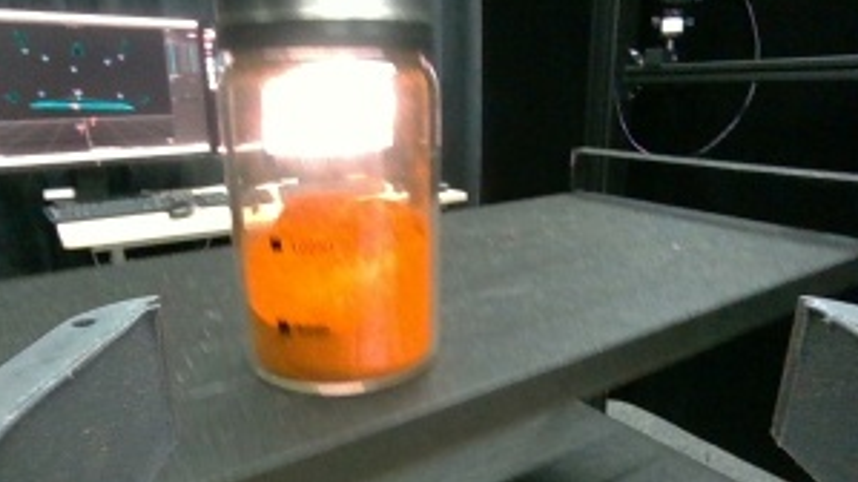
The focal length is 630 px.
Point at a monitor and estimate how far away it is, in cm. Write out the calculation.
Position in the image: (70, 90)
Endpoints: (64, 12), (64, 167)
Size in the image = 167 - 12 = 155 px
Actual size ≈ 35.0 cm
Distance = focal length * actual size / size in the image = 630 * 35.0 / 155 = 142.3 cm
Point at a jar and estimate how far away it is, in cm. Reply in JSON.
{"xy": [328, 98], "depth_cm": 13.0}
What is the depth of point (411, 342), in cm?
15.3
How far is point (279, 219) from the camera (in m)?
0.137
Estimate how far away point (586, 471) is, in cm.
36.5
